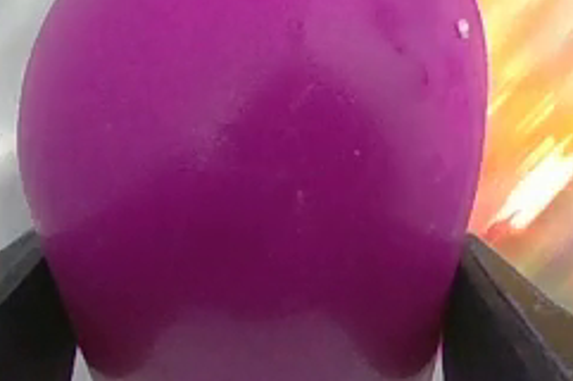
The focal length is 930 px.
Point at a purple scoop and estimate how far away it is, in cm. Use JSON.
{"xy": [255, 86], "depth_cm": 9.6}
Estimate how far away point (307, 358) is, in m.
0.11
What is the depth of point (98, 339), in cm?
12.1
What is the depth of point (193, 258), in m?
0.10
